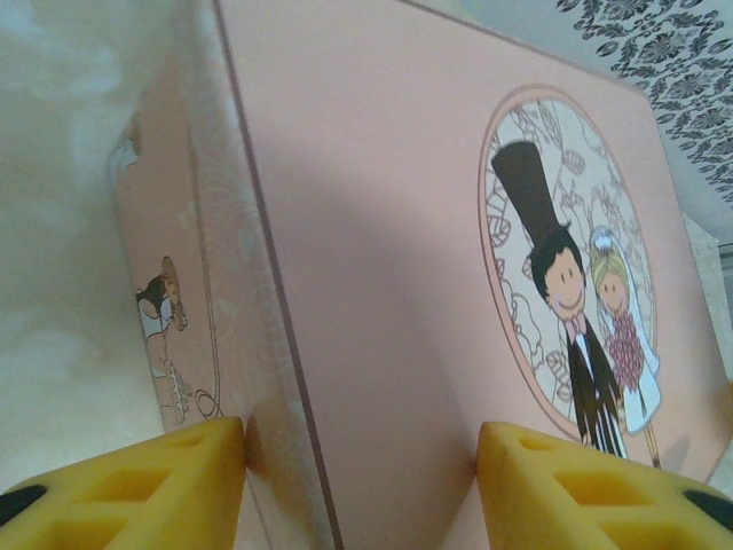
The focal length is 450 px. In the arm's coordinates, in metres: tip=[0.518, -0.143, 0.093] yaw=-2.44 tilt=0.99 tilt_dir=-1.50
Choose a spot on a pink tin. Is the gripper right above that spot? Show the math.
Pink tin: at (379, 228)
Where the gripper would land: (362, 443)
Error right in the picture ≈ -0.008 m (measured in the arm's xy plane; from this camera angle, the point appears right of the landing spot)
Error up in the picture ≈ 0.042 m
Picture right, in the arm's axes = (cos(yaw), sin(yaw)) = (cos(-2.44), sin(-2.44)) = (-0.764, -0.645)
Picture up, in the arm's axes = (-sin(yaw), cos(yaw)) = (0.645, -0.764)
Move = error right · picture right + error up · picture up = -0.008 · (-0.764, -0.645) + 0.042 · (0.645, -0.764) = (0.033, -0.027) m
New position = tip + move = (0.518, -0.143) + (0.033, -0.027) = (0.551, -0.170) m
Length of the move = √(0.033² + (-0.027)²) = 0.043 m
Lined up (within 0.02 m)? 0.043 ≥ 0.02, so no
